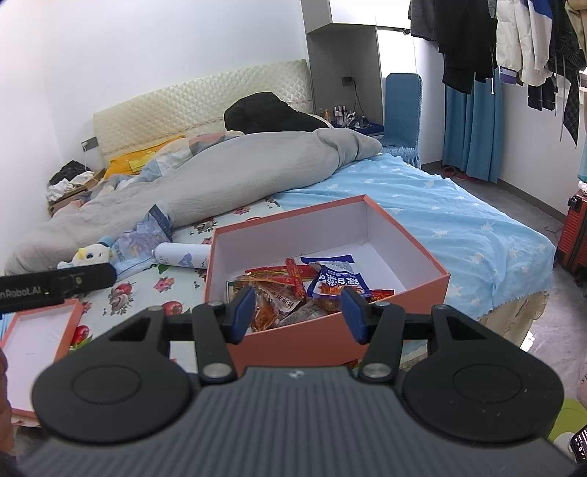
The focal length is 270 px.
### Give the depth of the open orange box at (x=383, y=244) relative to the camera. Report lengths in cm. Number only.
54.4

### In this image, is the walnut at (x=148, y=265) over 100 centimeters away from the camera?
No walnut in this image

